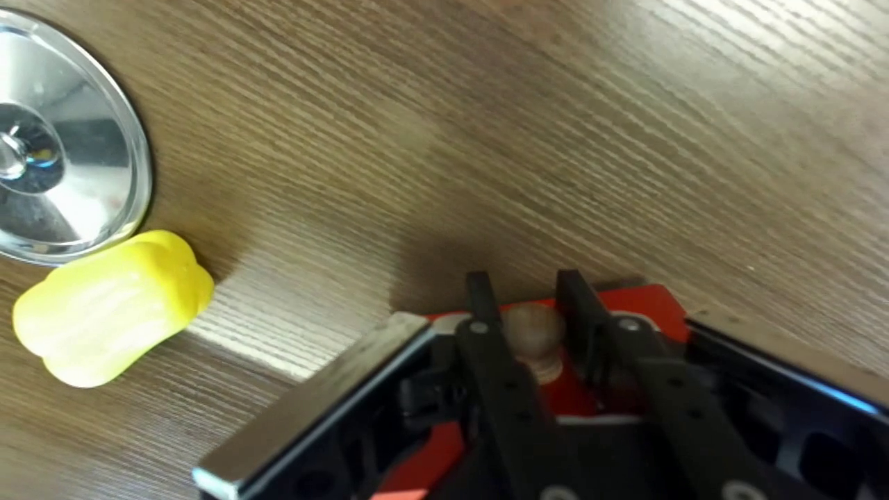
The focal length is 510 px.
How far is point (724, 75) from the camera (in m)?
0.180
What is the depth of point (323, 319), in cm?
22.6
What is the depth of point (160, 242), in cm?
19.4
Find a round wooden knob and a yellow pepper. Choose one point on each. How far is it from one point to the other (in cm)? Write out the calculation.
Round wooden knob: pixel (532, 320), depth ≈ 16.4 cm
Yellow pepper: pixel (112, 303), depth ≈ 18.3 cm
Gap in the image plane ≈ 14.8 cm
Depth gap = 18.3 - 16.4 = 1.9 cm
Total distance = √(gap in the image plane² + depth gap²) = √(14.8² + 1.9²) = 14.9 cm
